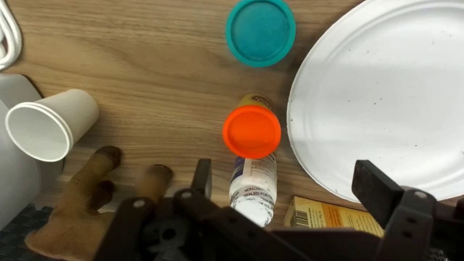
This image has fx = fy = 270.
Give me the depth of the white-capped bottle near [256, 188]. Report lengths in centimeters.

~23.3 cm

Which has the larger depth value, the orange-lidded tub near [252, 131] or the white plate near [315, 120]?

the white plate

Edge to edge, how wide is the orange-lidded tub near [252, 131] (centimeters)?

~5.1 cm

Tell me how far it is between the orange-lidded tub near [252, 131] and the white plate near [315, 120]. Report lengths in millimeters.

~77 mm

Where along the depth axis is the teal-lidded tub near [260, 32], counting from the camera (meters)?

~0.196 m

